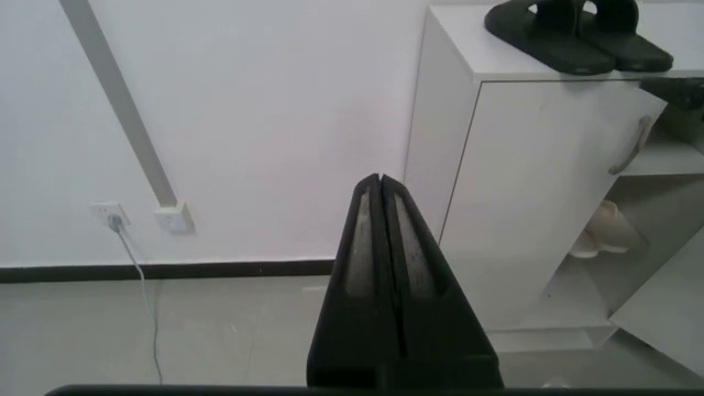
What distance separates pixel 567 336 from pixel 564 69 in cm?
79.3

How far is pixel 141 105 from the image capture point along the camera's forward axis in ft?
2.164

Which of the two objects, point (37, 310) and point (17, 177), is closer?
point (17, 177)

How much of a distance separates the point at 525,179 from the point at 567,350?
0.676m

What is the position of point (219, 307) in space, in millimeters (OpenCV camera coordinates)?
(-344, 277, 945)

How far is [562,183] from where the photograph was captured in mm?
491

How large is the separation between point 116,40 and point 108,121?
0.525 feet

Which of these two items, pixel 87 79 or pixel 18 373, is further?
pixel 18 373

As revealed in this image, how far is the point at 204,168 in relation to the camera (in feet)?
2.490

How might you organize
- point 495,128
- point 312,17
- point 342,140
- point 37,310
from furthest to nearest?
point 37,310, point 342,140, point 312,17, point 495,128

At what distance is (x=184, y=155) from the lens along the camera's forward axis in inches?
28.98

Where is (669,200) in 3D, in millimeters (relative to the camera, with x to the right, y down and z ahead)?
(588, -3, 652)

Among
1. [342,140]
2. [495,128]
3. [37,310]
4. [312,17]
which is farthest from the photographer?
[37,310]

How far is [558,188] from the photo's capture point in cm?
49.9

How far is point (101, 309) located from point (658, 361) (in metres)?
1.436

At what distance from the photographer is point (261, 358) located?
868 mm

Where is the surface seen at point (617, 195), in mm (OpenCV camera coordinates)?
(581, -15, 771)

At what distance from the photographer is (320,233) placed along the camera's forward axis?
2.983 feet

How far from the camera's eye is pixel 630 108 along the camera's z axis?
418 mm

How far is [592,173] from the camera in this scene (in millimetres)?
483

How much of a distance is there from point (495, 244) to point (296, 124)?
424 mm

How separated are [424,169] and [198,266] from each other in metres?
0.669
